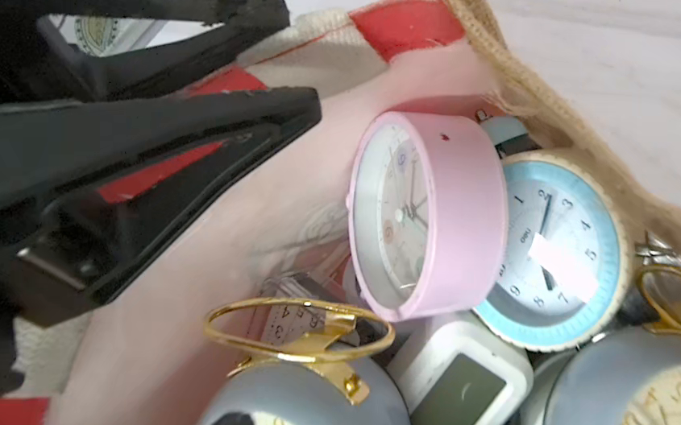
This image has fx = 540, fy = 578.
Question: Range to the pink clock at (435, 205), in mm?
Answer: ~199mm

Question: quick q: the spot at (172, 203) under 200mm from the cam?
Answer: yep

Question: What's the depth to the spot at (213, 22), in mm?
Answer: ~164mm

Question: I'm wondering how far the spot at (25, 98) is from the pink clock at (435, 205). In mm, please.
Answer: ~123mm

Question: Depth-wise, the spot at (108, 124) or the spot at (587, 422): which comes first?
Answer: the spot at (108, 124)

